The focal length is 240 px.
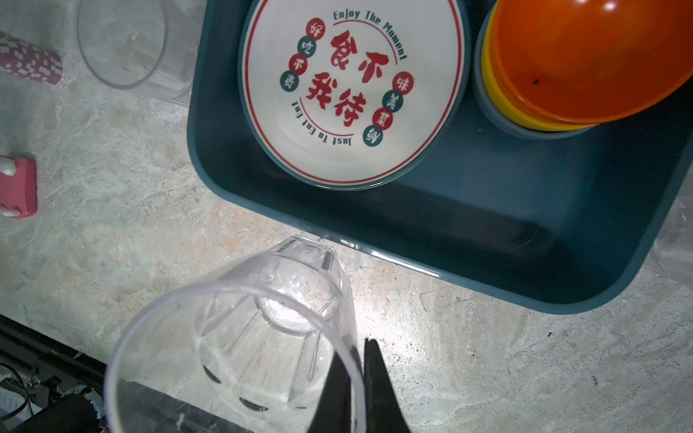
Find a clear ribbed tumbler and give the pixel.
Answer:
(270, 307)

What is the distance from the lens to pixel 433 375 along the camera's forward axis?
26.5cm

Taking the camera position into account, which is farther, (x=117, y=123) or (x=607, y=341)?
(x=117, y=123)

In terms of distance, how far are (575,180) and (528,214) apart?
0.153 ft

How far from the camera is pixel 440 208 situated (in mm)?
244

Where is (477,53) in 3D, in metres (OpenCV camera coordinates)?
(0.092, -0.114, 0.186)

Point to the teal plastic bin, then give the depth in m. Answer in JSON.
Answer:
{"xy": [468, 224], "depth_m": 0.241}

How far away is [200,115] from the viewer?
0.204 m

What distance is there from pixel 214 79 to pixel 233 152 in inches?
2.40

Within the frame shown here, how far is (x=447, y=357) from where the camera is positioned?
0.261 m

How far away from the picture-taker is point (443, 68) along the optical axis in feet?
0.651

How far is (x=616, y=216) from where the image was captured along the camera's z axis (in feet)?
0.598

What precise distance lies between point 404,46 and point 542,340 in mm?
296

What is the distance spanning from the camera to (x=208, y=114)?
21.1cm

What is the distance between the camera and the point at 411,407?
27.2cm

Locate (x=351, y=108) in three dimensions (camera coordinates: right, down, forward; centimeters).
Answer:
(-0.4, -9.0, 22.3)

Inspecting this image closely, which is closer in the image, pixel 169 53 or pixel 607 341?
pixel 169 53

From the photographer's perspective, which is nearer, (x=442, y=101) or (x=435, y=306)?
(x=442, y=101)

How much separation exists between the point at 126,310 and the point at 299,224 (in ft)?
1.011
